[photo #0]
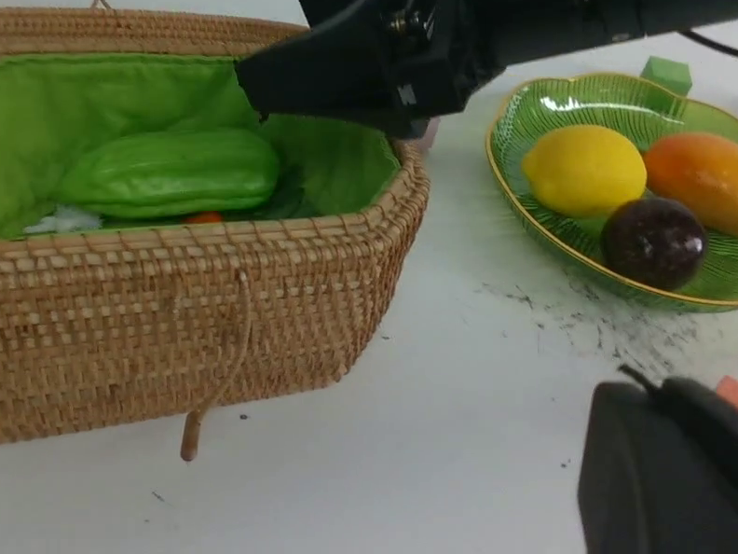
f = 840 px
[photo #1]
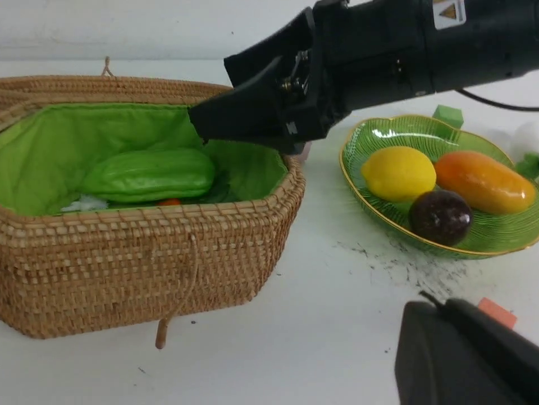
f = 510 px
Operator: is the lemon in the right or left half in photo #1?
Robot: right
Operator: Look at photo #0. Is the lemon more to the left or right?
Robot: right
